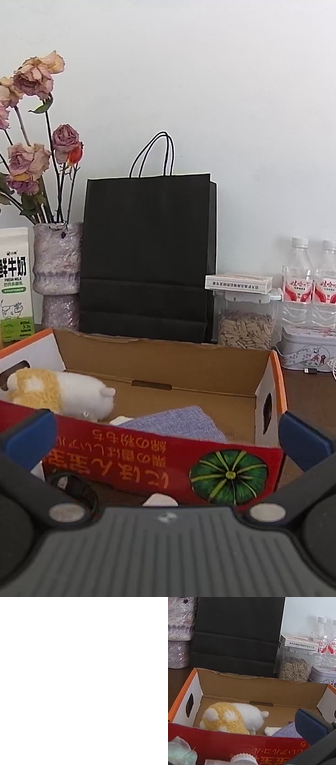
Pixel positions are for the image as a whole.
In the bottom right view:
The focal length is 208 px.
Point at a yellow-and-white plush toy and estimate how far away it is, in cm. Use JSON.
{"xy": [230, 716], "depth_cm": 30.3}
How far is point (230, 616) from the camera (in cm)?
59.9
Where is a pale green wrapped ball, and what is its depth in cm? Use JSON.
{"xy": [175, 754], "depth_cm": 21.6}
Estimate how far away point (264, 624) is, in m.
0.594
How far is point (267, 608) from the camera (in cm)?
58.3
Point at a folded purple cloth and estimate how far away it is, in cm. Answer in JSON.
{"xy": [286, 730], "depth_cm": 34.3}
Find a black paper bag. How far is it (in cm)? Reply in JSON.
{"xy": [239, 623], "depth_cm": 60.1}
